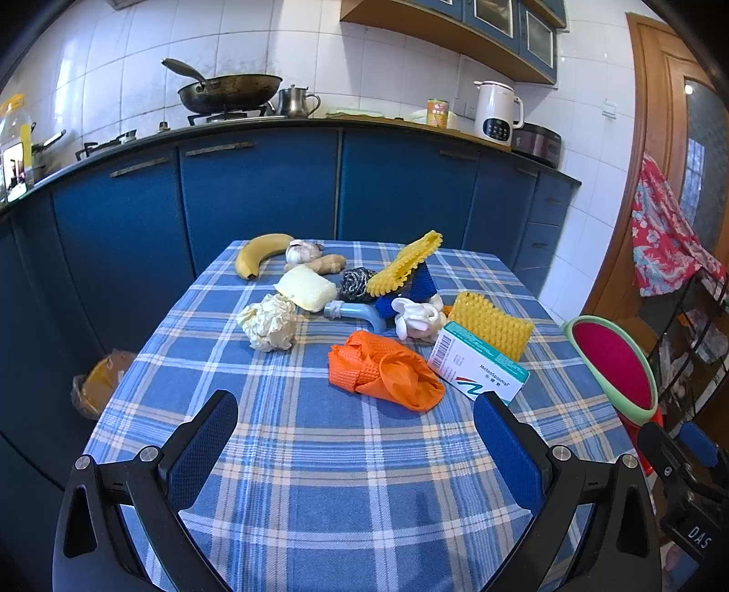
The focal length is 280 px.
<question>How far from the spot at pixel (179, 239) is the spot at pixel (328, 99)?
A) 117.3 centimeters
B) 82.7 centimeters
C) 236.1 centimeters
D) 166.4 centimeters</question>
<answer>B</answer>
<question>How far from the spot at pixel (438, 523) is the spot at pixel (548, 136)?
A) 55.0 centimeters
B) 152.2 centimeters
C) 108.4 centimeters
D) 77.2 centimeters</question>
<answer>B</answer>
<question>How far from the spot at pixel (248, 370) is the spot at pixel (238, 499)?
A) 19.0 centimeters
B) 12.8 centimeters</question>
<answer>B</answer>
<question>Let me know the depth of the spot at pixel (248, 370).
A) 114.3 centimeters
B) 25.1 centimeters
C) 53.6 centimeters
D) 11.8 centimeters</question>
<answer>B</answer>
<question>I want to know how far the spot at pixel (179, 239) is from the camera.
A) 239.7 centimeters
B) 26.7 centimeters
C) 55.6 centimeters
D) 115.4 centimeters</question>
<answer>C</answer>
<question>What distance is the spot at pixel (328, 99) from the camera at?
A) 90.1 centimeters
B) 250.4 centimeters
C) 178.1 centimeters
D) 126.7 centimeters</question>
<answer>A</answer>
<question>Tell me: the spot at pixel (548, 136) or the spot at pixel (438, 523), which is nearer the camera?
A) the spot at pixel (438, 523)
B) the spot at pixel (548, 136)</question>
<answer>A</answer>
